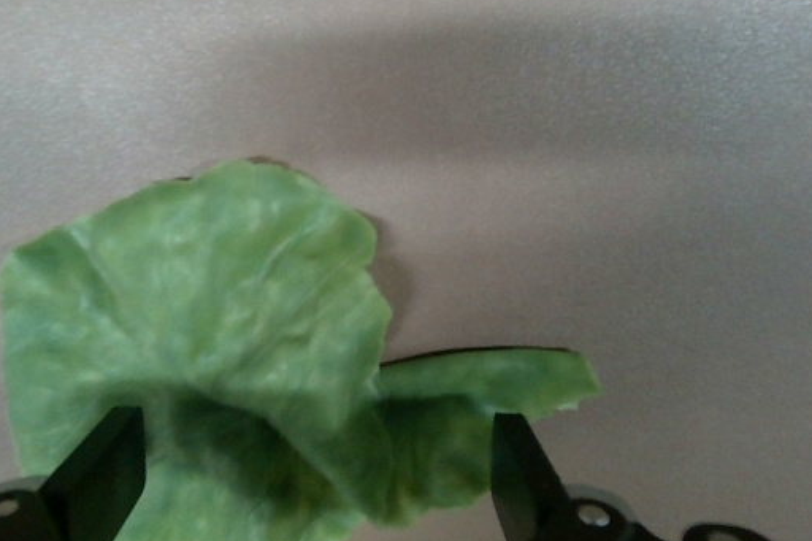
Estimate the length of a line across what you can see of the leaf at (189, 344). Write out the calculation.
Real size ≈ 11.8 cm
Opposite edges: (32, 242), (434, 505)
Size in pixels = √((434 − 32)² + (505 − 242)²) = 480 px
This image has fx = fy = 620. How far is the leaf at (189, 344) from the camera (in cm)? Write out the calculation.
Depth = focal length × real size ÷ size in pixels = 620 × 11.8 ÷ 480 = 15.2 cm
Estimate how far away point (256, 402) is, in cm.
14.6
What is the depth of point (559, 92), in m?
0.143
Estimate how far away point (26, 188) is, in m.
0.148
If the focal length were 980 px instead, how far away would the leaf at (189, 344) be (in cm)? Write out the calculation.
Depth = focal length × real size ÷ size in pixels = 980 × 11.8 ÷ 480 = 24.1 cm
